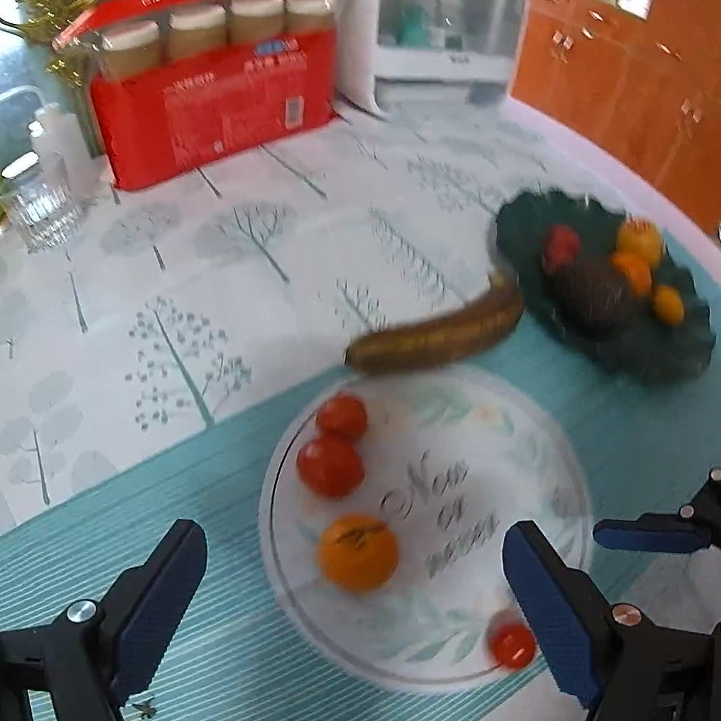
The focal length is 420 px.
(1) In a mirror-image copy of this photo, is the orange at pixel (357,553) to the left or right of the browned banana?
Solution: right
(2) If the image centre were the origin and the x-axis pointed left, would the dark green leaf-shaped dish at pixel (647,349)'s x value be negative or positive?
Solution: negative
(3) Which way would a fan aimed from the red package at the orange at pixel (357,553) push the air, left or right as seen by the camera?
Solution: right
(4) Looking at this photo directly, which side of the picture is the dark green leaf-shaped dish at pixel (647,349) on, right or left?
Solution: right
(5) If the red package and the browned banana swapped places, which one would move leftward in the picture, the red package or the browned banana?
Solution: the browned banana
